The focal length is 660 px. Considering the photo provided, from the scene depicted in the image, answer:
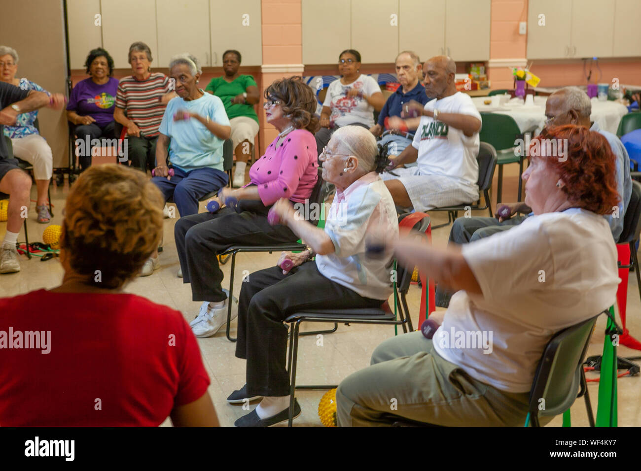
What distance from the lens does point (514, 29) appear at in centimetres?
819

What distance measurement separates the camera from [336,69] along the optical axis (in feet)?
26.8

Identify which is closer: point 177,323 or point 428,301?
point 177,323

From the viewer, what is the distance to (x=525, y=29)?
8180 millimetres

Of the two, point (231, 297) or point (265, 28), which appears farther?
point (265, 28)

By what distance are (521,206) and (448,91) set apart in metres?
1.14

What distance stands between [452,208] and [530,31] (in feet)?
17.6

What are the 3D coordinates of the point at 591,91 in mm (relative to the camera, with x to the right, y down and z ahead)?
(2570, -1368, 6234)

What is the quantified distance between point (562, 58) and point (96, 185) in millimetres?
8277

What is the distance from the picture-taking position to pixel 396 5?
7.85m

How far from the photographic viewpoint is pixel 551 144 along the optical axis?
164cm

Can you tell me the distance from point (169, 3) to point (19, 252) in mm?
3948

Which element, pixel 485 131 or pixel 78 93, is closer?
pixel 485 131

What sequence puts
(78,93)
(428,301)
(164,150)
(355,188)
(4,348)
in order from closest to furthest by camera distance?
1. (4,348)
2. (355,188)
3. (428,301)
4. (164,150)
5. (78,93)

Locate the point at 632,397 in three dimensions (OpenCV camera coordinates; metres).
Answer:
(1.20, 0.63, 2.54)

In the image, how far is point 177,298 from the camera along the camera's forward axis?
3.75 m

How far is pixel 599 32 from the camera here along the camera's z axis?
27.2 feet

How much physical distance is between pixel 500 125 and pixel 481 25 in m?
3.56

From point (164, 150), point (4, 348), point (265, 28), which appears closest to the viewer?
point (4, 348)

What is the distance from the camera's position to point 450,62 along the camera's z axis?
3955mm

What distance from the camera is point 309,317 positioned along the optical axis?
7.50 ft

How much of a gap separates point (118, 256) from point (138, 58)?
4772 mm

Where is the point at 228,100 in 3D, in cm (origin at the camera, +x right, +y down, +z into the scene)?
(-96, -140, 684)
